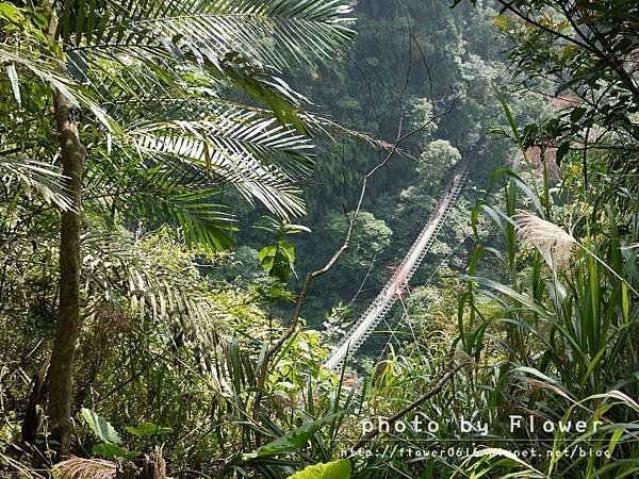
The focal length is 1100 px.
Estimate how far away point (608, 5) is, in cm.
492.6
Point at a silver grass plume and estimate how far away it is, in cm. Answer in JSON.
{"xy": [555, 244], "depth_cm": 483.8}
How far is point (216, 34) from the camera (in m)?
6.75
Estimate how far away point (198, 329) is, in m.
6.68
